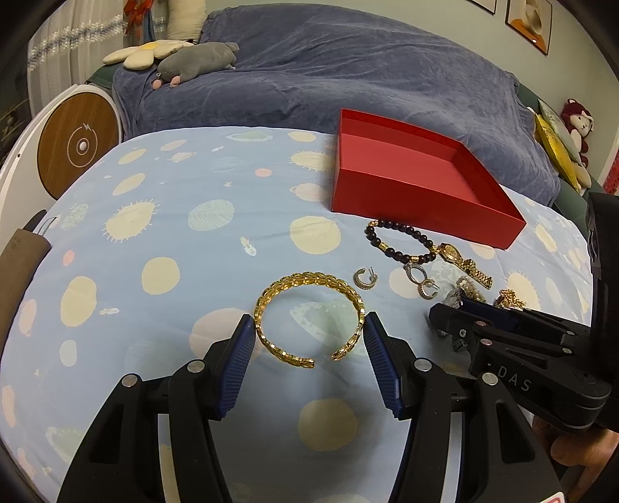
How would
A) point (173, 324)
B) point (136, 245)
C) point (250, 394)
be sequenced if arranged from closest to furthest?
1. point (250, 394)
2. point (173, 324)
3. point (136, 245)

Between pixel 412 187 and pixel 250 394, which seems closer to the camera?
pixel 250 394

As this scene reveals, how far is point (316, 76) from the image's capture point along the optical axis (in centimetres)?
86.3

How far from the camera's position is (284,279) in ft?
0.459

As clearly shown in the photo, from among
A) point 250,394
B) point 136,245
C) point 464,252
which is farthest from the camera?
point 464,252

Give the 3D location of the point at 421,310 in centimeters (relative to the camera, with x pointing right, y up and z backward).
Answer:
(8.7, -3.9, -17.3)

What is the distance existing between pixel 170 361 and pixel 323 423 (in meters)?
0.102

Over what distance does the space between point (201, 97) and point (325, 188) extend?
813mm

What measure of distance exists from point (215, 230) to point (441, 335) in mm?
209

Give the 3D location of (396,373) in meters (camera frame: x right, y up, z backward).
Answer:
(0.030, -0.040, -0.074)

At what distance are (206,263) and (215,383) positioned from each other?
0.126m

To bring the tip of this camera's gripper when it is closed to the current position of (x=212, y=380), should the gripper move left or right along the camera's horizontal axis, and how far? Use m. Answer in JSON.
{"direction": "left", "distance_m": 0.034}

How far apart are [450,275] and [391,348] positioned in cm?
15.2

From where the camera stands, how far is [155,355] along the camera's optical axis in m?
0.125

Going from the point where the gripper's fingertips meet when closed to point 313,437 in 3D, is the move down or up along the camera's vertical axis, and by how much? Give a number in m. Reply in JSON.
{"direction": "down", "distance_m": 0.065}

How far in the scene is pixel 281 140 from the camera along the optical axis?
339 millimetres

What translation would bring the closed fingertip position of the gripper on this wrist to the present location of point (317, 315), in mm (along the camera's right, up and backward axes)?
(5, -3, -32)

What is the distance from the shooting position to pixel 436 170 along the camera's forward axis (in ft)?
1.142

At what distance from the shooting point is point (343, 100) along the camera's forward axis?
69.6cm

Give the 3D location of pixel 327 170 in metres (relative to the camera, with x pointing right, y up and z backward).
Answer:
(0.022, 0.114, -0.289)

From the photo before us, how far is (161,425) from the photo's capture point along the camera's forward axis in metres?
0.097

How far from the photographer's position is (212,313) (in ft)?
0.501

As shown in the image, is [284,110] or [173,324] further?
[284,110]

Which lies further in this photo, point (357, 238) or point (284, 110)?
point (284, 110)

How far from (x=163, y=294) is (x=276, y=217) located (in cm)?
12.2

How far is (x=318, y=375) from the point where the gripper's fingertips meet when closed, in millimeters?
36

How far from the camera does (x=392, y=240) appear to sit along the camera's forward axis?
22.0 centimetres
